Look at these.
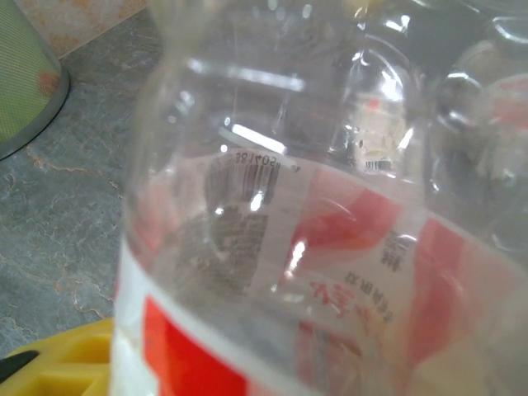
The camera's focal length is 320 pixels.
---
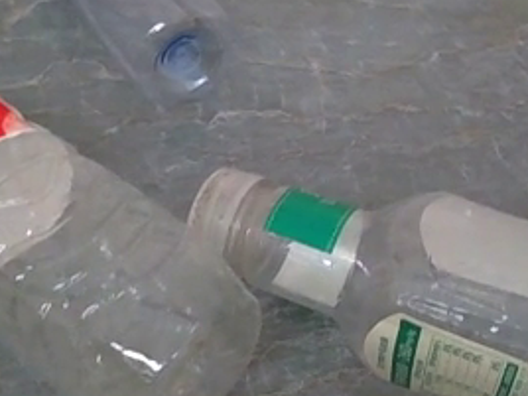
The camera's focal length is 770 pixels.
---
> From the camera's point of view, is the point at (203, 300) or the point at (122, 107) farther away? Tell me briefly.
The point at (122, 107) is further away.
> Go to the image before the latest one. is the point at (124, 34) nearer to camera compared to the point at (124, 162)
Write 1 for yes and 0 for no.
0
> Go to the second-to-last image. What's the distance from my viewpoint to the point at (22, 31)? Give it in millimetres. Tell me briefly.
The point at (22, 31) sits about 376 millimeters away.
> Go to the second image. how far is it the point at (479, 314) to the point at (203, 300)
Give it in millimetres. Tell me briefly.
It's about 86 millimeters.
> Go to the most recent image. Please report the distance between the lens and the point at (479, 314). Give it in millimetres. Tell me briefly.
It's roughly 236 millimeters from the lens.
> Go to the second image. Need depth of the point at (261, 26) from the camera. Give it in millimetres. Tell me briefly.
Maybe 430 millimeters.
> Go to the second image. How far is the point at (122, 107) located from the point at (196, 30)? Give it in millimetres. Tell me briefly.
Close to 56 millimeters.
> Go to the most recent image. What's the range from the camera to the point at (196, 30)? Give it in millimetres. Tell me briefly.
I'd say 356 millimeters.
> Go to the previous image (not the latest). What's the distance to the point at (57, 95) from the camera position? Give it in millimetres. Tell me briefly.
I'd say 419 millimeters.
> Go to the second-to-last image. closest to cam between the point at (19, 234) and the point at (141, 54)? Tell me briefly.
Going with the point at (19, 234).
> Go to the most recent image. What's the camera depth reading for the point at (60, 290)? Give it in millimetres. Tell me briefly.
Around 240 millimeters.
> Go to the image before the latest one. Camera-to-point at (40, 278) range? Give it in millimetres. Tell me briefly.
Approximately 298 millimeters.
